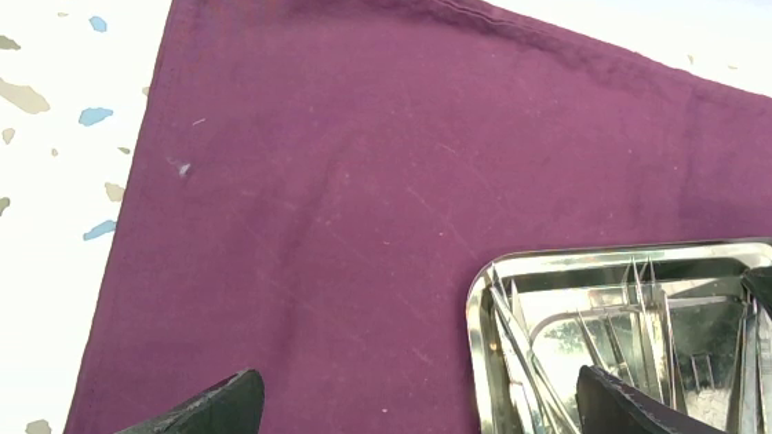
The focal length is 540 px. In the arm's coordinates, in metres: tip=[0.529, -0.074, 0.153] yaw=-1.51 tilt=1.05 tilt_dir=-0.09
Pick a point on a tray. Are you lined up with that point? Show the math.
Tray: pixel (684, 352)
Spot straight below the gripper: (362, 383)
Error right in the image: about 0.197 m
Error up in the image: about 0.020 m
Image right, in the arm's axes = (cos(yaw), sin(yaw)) = (cos(-1.51), sin(-1.51)) = (0.061, -0.998)
Image up, in the arm's axes = (-sin(yaw), cos(yaw)) = (0.998, 0.061)
Move = error right * image right + error up * image up = 0.197 * (0.061, -0.998) + 0.020 * (0.998, 0.061) = (0.032, -0.195) m
Target = tip + move = (0.529, -0.074) + (0.032, -0.195) = (0.561, -0.269) m
Length of the move = sqrt(0.032^2 + (-0.195)^2) = 0.198 m
Lined up (within 0.02 m)? 0.198 >= 0.02, so no
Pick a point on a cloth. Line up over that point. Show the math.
Cloth: pixel (363, 131)
Spot straight below the gripper: (362, 383)
Error right in the image: about -0.005 m
Error up in the image: about 0.137 m
Image right, in the arm's axes = (cos(yaw), sin(yaw)) = (cos(-1.51), sin(-1.51)) = (0.061, -0.998)
Image up, in the arm's axes = (-sin(yaw), cos(yaw)) = (0.998, 0.061)
Move = error right * image right + error up * image up = -0.005 * (0.061, -0.998) + 0.137 * (0.998, 0.061) = (0.136, 0.013) m
Target = tip + move = (0.529, -0.074) + (0.136, 0.013) = (0.665, -0.061) m
Length of the move = sqrt(0.136^2 + 0.013^2) = 0.137 m
Lined up before the move (within 0.02 m)? 0.137 >= 0.02, so no
